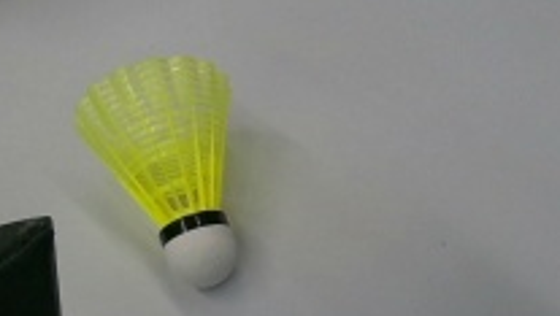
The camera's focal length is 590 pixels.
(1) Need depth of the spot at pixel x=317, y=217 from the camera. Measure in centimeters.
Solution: Its depth is about 23.5 centimeters.
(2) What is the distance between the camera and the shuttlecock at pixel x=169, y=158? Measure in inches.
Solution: 8.5 inches from the camera.
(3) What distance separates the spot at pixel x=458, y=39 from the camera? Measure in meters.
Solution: Roughly 0.299 meters from the viewpoint.
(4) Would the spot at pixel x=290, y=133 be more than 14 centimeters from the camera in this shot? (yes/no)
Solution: Yes
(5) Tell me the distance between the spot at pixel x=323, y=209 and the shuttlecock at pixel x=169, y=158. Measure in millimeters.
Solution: About 65 millimeters.
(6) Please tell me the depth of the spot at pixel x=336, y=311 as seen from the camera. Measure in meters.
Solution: 0.207 meters, roughly.
